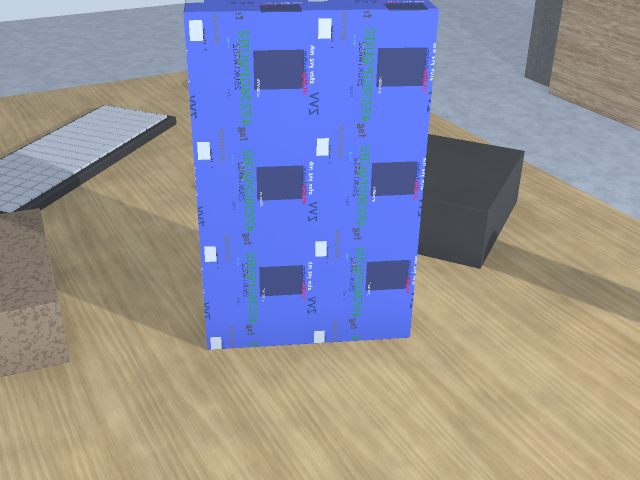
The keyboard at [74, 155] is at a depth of one hundred two centimetres.
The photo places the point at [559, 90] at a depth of three hundred sixty-eight centimetres.
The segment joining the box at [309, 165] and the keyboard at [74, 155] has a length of fifty-two centimetres.
